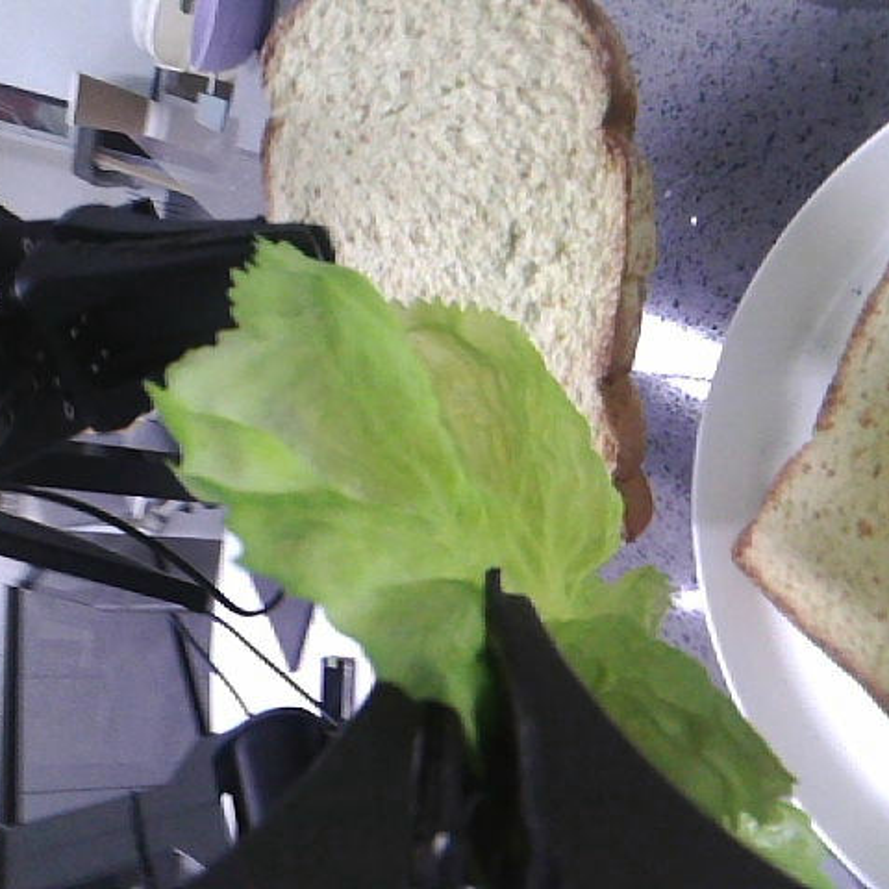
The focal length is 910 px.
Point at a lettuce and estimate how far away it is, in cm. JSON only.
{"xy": [393, 452], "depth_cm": 10.7}
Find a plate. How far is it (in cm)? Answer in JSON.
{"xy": [882, 810], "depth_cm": 20.8}
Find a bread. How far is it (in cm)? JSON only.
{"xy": [450, 134], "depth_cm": 22.1}
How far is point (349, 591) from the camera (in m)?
0.10
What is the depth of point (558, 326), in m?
0.22
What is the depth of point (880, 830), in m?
0.20
